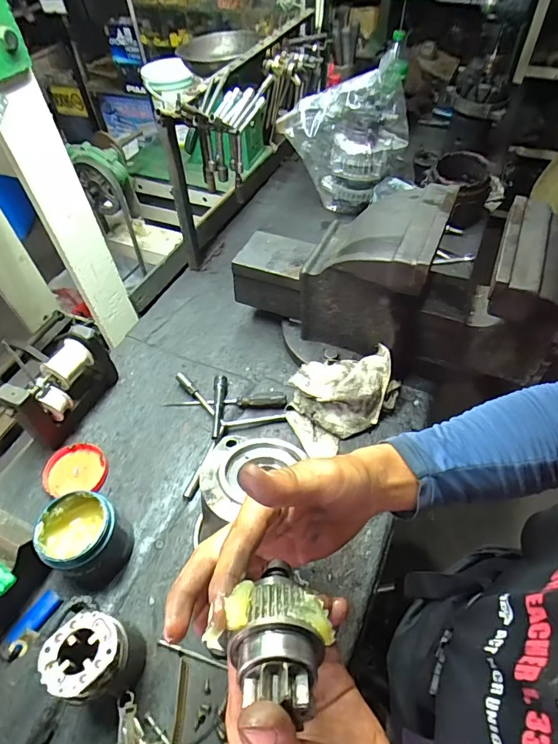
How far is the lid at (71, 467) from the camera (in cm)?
65.8
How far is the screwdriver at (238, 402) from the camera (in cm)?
72.4
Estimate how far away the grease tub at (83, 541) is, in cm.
54.6
